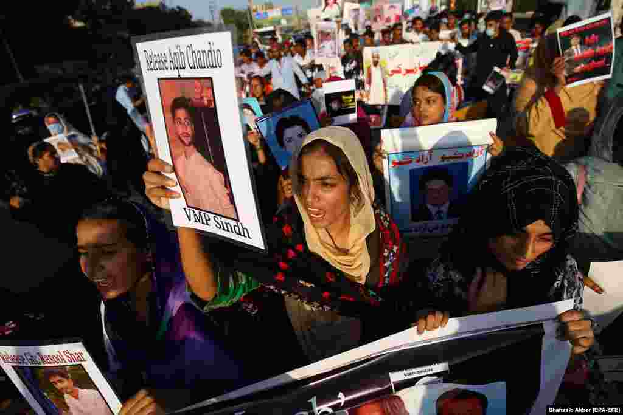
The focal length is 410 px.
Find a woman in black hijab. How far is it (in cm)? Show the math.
Pixel: (516, 244)
Edges: (504, 308), (530, 149)
Apparent size = sqrt((530 - 504)^2 + (308 - 149)^2) = 161 px
True size: about 33.8 cm
Distance = focal length * true size / apparent size = 410 * 33.8 / 161 = 86.1 cm
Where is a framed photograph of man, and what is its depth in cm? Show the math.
Pixel: (201, 130)
Edges: (175, 31), (231, 240)
Apparent size = sqrt((231 - 175)^2 + (240 - 31)^2) = 216 px
True size: about 35.9 cm
Distance = focal length * true size / apparent size = 410 * 35.9 / 216 = 68.1 cm
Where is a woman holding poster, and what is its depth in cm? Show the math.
Pixel: (314, 251)
Edges: (145, 181), (446, 316)
Apparent size = sqrt((446 - 145)^2 + (316 - 181)^2) = 330 px
True size: about 83.2 cm
Distance = focal length * true size / apparent size = 410 * 83.2 / 330 = 103.4 cm
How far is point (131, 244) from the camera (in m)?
0.803
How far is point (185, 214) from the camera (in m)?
0.763
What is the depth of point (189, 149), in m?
0.698
